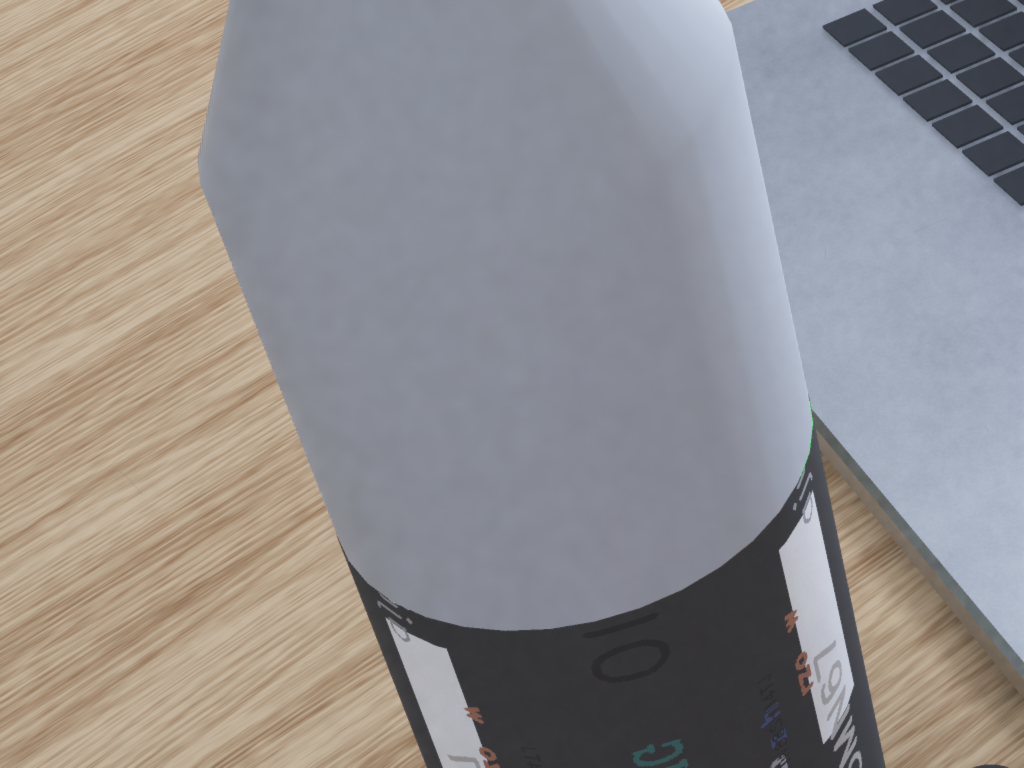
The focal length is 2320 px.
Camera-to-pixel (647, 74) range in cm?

34.1 cm

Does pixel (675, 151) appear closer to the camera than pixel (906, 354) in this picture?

yep

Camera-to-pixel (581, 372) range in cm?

35.2 cm

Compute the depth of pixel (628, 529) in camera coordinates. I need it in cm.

37.2 cm

